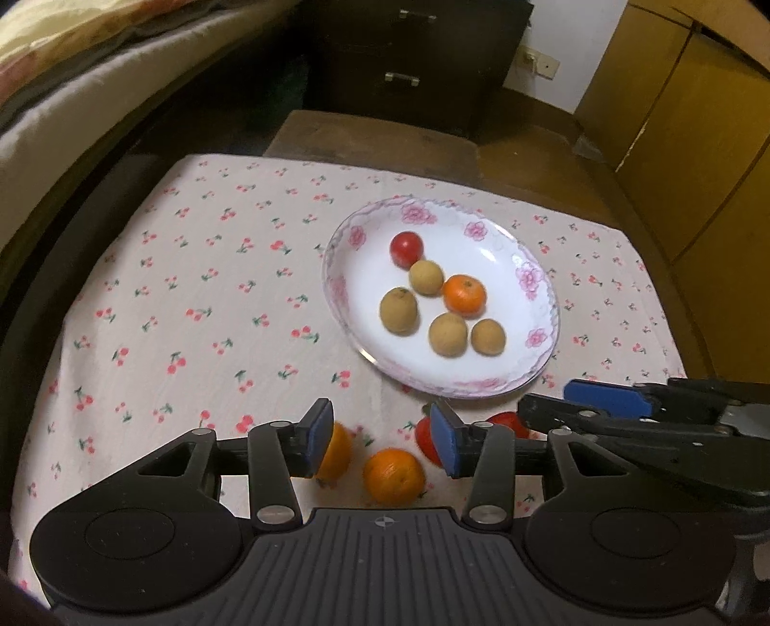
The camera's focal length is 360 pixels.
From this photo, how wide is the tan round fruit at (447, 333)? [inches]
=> 1.0 inches
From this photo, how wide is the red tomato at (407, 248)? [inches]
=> 1.1 inches
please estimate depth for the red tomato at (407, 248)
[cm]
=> 27.8 centimeters
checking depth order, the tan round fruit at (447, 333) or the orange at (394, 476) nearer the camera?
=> the orange
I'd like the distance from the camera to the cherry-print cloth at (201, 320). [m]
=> 0.238 meters
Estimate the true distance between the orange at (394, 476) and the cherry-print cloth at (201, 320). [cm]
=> 17.1 centimeters
